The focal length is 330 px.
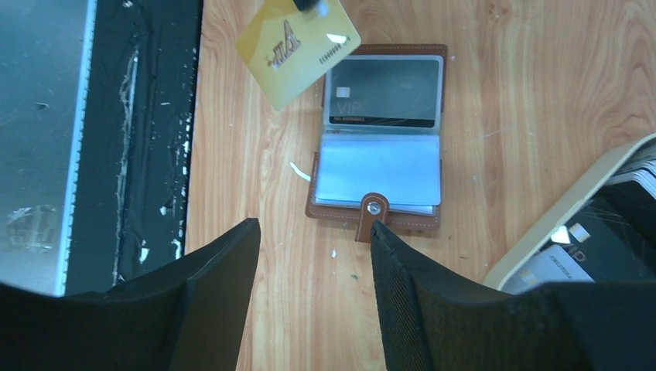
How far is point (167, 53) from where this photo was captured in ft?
1.087

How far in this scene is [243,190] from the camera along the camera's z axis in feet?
0.985

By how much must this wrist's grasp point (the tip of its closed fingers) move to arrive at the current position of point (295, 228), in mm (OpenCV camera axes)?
(-20, 19, 139)

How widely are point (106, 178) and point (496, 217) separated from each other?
355mm

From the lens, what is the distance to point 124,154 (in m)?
0.320

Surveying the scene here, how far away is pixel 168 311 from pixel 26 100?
41.9 cm

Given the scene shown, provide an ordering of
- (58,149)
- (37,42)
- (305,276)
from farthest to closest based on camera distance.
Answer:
(37,42) > (58,149) > (305,276)

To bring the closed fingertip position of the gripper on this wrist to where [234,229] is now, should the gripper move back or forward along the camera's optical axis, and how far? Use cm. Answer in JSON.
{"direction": "back", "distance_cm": 2.0}

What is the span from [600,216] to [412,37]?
0.652ft

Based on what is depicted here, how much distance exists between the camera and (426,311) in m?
0.065

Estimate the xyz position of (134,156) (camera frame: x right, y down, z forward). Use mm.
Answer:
(-186, -26, 322)

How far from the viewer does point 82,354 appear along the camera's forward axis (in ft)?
0.157

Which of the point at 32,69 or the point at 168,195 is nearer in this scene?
the point at 168,195

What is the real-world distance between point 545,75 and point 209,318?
30.3 centimetres

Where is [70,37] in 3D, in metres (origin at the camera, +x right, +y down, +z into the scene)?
(-0.272, -0.156, 0.351)

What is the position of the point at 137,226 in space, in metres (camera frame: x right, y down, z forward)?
(-0.178, 0.041, 0.313)

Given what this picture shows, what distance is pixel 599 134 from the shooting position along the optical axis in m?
0.256

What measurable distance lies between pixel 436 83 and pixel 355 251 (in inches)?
5.94

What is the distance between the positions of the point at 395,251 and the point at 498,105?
22.4 centimetres

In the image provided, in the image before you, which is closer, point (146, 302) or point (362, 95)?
point (146, 302)

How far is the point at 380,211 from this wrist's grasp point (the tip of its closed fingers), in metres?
0.100

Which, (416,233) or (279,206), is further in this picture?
(279,206)

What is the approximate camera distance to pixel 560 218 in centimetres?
21.6

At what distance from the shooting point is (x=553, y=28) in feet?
0.891

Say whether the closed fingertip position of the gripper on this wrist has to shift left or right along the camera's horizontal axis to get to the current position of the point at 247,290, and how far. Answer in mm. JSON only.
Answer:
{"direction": "left", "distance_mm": 24}

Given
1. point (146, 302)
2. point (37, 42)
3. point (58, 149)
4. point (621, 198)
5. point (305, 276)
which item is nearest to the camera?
point (146, 302)

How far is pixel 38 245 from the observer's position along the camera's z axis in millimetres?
326
